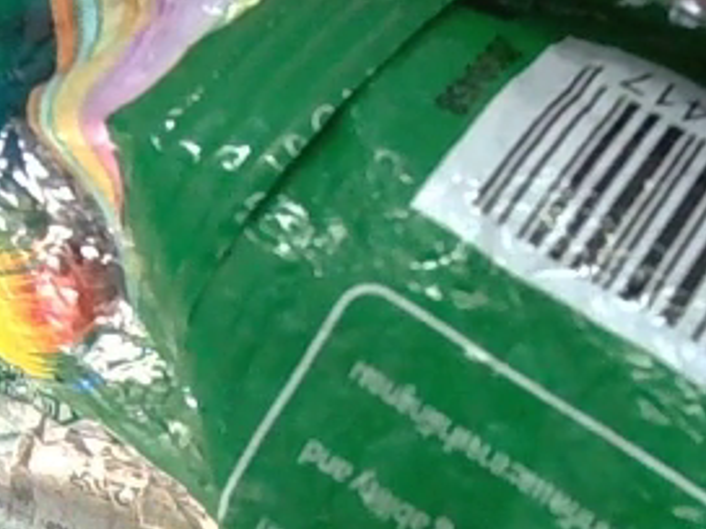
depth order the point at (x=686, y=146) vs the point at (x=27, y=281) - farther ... The point at (x=27, y=281).
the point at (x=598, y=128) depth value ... 60 millimeters.
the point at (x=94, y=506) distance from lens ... 104 millimeters.
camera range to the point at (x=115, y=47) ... 71 millimeters.
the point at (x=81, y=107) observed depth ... 72 millimeters.
